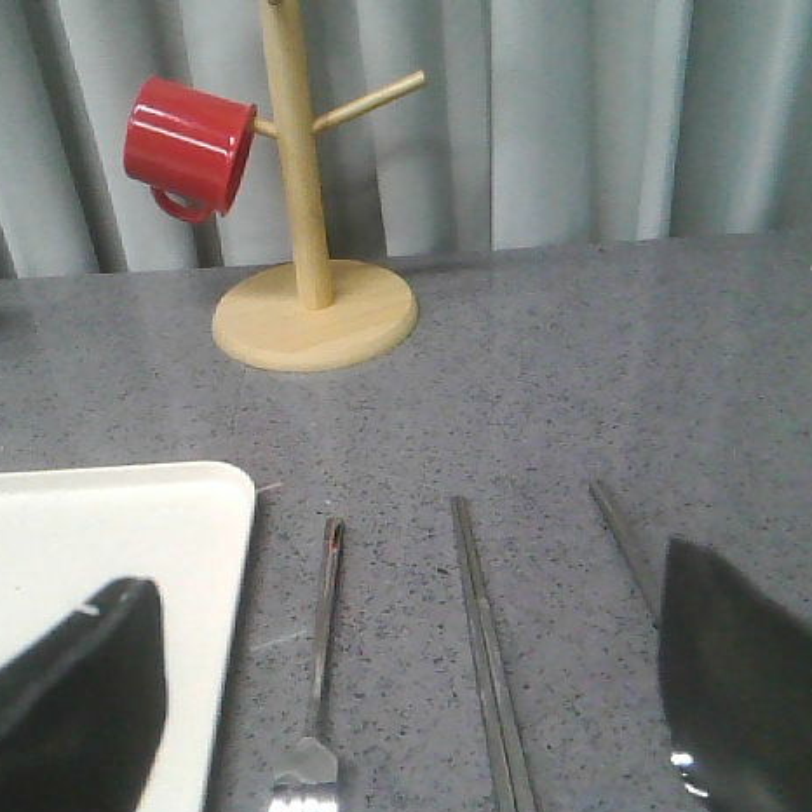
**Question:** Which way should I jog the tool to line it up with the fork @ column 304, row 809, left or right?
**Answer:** left

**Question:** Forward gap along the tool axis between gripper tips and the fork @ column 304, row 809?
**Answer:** 15.0 cm

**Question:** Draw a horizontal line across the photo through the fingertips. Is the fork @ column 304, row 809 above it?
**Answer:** no

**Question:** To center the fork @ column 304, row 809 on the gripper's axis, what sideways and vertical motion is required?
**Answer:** 4.0 cm to the left; 18.6 cm down

